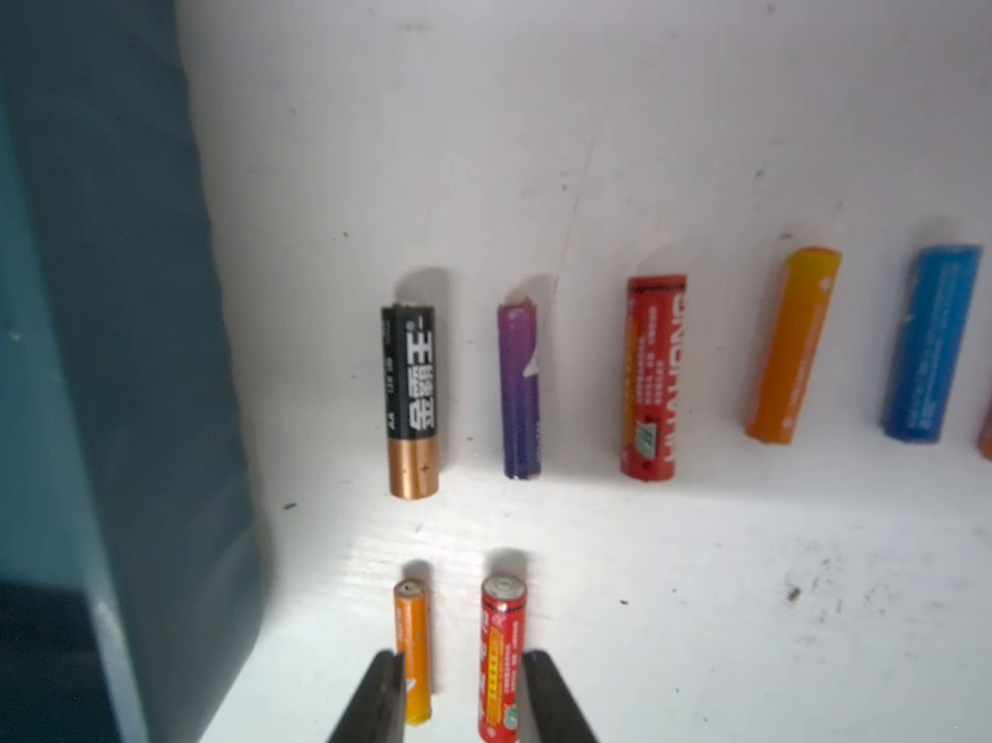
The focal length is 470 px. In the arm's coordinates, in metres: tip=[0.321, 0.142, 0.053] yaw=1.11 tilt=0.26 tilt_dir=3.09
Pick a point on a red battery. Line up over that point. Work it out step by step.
Red battery: pixel (501, 661)
Going straight down, the gripper lands at: (468, 559)
Error right in the picture ≈ 0.010 m
Error up in the picture ≈ -0.025 m
Picture right, in the arm's axes = (cos(yaw), sin(yaw)) = (cos(1.11), sin(1.11)) = (0.445, 0.896)
Picture up, in the arm's axes = (-sin(yaw), cos(yaw)) = (-0.896, 0.445)
Move = error right × picture right + error up × picture up = 0.010 × (0.445, 0.896) + (-0.025) × (-0.896, 0.445) = (0.027, -0.002) m
New position = tip + move = (0.321, 0.142) + (0.027, -0.002) = (0.348, 0.140) m
Length of the move = √(0.027² + (-0.002)²) = 0.027 m
Lined up before moving (within 0.02 m)? 0.027 ≥ 0.02, so no
